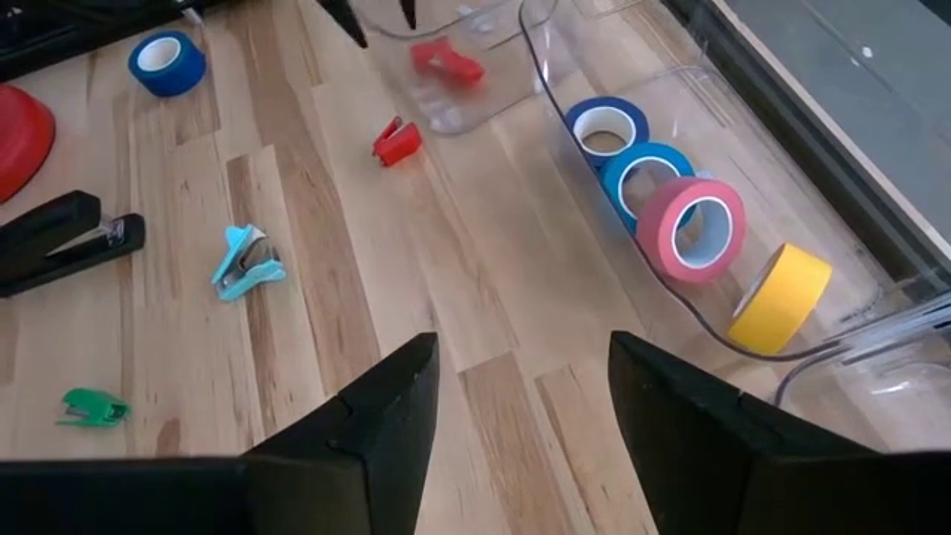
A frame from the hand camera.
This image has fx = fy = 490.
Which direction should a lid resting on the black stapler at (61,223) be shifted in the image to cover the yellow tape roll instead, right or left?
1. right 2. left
1
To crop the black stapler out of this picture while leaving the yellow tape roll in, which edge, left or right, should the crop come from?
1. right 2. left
2
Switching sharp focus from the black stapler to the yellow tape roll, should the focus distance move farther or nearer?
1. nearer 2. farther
1
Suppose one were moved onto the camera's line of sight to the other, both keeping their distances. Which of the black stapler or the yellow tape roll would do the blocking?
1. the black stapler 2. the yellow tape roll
2
